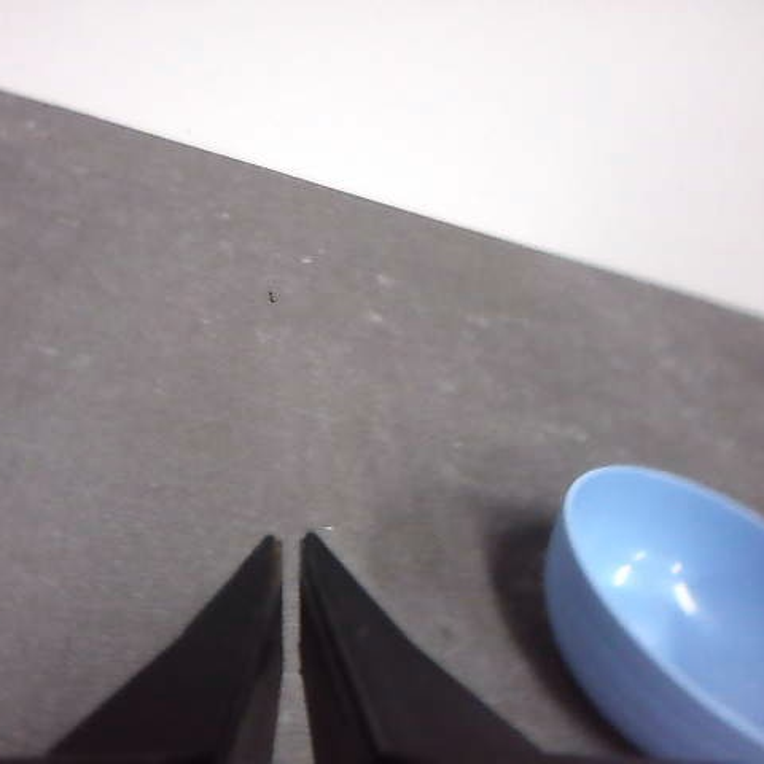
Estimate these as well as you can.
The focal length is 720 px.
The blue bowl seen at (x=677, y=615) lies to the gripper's right.
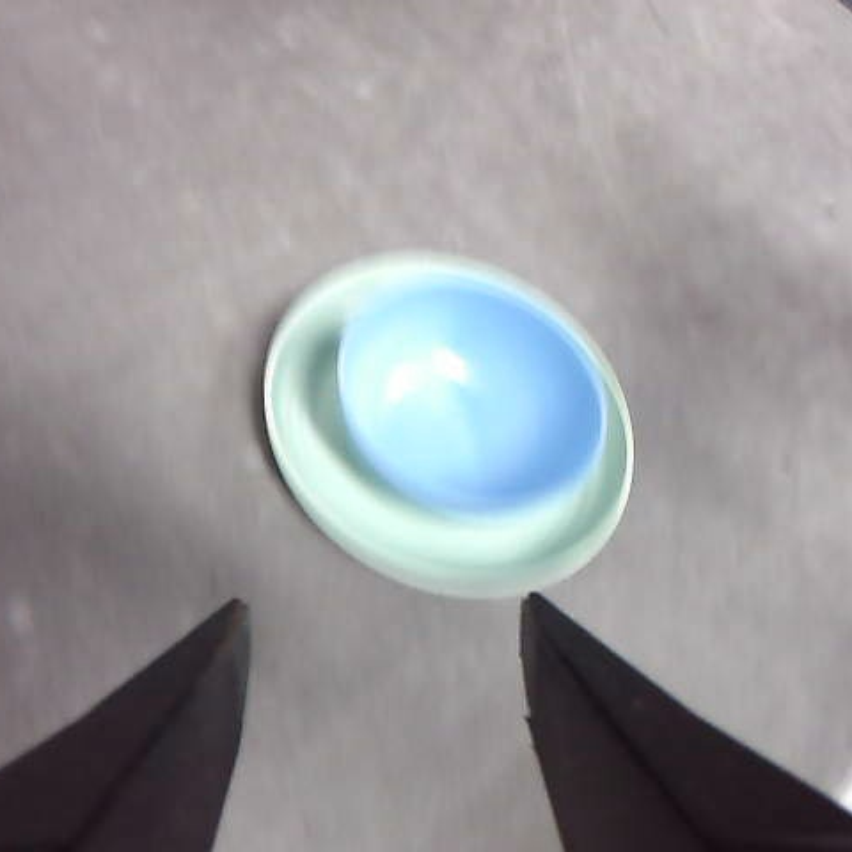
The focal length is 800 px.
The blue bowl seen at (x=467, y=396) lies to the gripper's right.
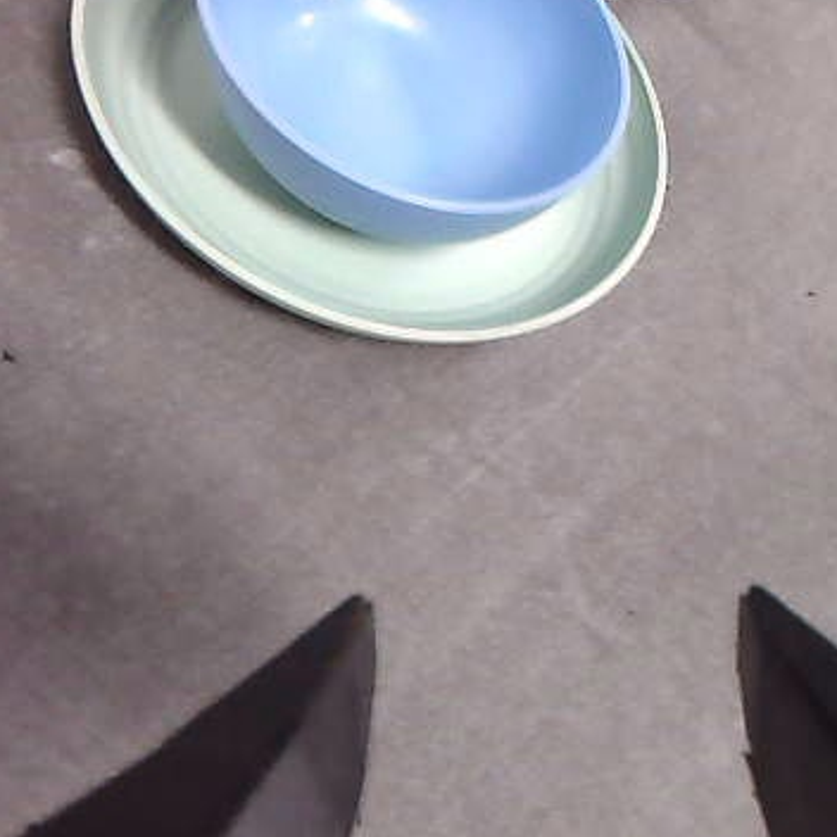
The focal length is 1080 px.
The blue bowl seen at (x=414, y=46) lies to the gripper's left.
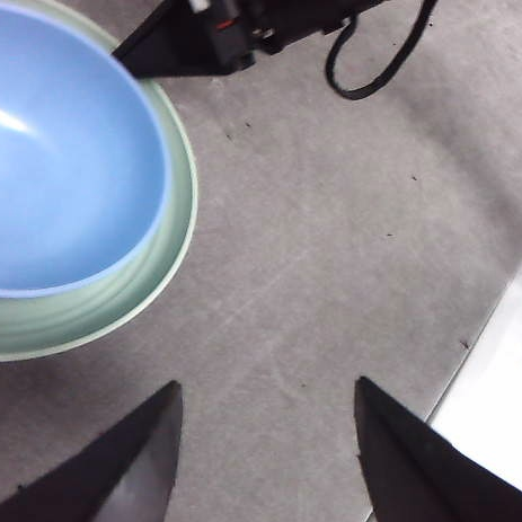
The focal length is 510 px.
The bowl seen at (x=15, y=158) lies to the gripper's left.
